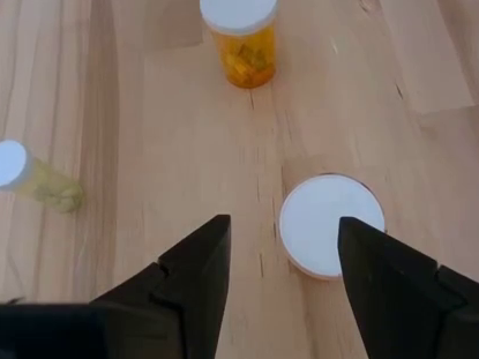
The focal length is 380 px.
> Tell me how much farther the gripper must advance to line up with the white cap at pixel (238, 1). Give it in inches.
5.3
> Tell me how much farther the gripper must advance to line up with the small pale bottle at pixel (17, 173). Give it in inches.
3.2
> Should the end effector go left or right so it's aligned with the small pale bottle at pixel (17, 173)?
left
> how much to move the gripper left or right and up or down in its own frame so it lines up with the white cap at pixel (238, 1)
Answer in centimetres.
2.1 left, 7.4 up
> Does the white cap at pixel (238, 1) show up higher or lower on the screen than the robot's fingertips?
higher
